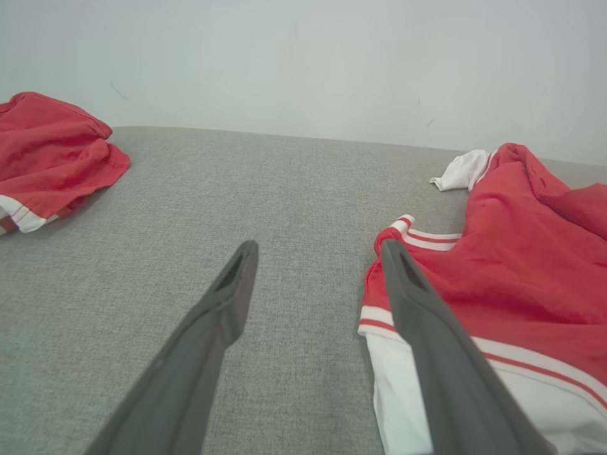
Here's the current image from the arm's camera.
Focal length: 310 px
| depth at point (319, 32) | 536 millimetres. |
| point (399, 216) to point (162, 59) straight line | 531 millimetres. |
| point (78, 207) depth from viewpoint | 279 millimetres. |
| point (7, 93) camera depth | 594 millimetres. |
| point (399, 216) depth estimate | 283 millimetres. |
